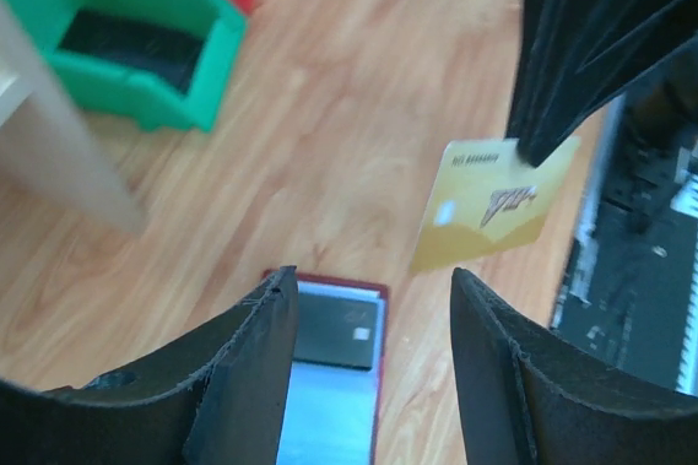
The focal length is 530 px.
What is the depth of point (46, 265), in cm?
40.4
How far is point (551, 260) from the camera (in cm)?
47.3
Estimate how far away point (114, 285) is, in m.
0.406
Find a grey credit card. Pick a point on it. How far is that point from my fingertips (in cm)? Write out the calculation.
Where the fingertips would meet: at (372, 279), depth ≈ 14.9 cm
Grey credit card: at (336, 319), depth ≈ 41.4 cm
Forward = object depth − fingertip depth = 41.4 − 14.9 = 26.5 cm
Right of the fingertips ≈ -3.0 cm
Down from the fingertips ≈ 6.2 cm
Distance = √(forward² + right² + down²) = √(26.5² + (-3.0)² + 6.2²) = 27.4 cm
